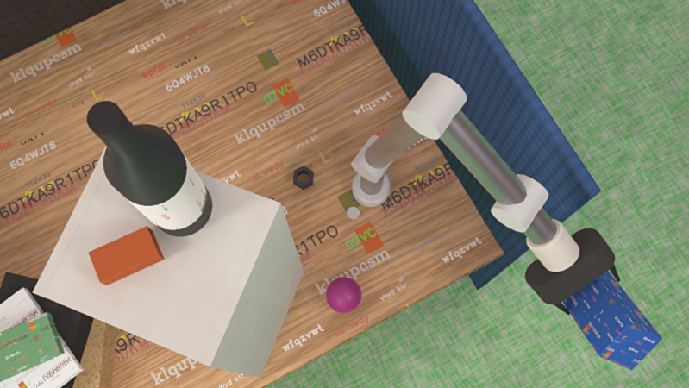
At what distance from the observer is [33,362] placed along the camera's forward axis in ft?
3.894

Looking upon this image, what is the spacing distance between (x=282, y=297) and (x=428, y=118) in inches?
19.25

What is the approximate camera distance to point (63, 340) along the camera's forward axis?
4.057 ft

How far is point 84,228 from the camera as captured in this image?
35.41 inches

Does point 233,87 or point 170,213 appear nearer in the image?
point 170,213

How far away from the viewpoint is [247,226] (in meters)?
0.900

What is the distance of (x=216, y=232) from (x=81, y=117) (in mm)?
730

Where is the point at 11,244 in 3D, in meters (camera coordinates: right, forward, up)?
(-0.647, 1.419, -0.098)

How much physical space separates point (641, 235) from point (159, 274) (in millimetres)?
1604

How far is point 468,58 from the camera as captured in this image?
50.15 inches

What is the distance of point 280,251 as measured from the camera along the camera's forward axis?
1043mm

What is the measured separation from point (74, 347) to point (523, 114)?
0.843 meters

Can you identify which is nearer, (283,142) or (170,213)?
(170,213)

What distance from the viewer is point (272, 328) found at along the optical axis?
1270 millimetres

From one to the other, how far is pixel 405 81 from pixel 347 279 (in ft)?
1.831

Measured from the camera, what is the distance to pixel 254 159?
146.3 cm

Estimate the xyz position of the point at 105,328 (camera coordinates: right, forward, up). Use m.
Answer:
(-0.428, 1.310, -0.242)

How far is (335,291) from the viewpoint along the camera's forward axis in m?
1.330

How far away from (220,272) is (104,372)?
1.823 ft

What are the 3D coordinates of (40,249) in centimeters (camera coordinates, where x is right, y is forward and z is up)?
(-58.9, 141.6, -10.8)
